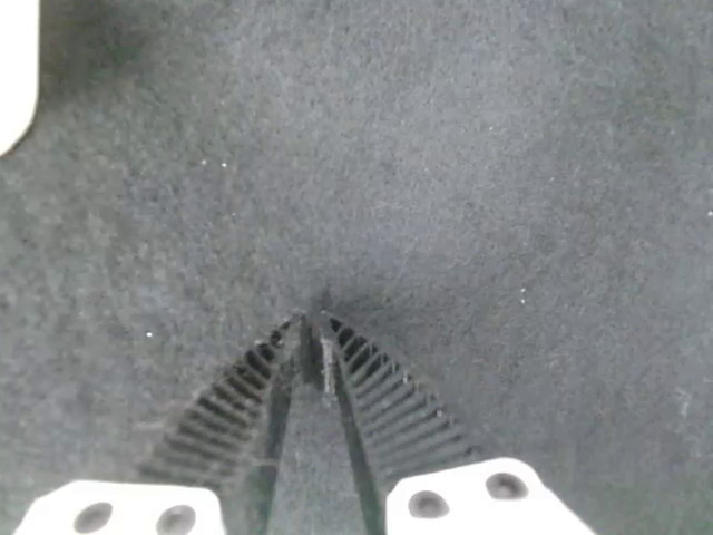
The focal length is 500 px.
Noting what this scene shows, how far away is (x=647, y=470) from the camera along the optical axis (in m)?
0.137

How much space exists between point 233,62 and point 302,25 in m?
0.018

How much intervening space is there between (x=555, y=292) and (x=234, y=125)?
9.0 centimetres

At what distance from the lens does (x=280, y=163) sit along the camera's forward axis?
0.395 feet

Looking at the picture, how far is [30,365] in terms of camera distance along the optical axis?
0.391 ft

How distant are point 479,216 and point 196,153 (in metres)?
0.070

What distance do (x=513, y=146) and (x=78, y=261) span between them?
4.23 inches

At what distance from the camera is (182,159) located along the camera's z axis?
4.66 inches

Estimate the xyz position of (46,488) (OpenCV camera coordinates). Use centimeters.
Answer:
(-7.3, 5.5, 12.1)

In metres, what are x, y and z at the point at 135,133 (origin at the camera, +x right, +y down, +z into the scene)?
(-0.049, -0.029, 0.117)

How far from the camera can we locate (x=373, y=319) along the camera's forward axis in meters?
0.126

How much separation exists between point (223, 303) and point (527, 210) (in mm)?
79

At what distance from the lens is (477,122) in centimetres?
12.4

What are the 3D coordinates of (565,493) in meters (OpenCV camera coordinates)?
(0.057, 0.062, 0.136)

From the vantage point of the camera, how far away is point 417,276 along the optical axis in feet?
0.415

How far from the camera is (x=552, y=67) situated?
0.124m

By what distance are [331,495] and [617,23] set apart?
0.451 ft

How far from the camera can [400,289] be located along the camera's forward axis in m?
0.126
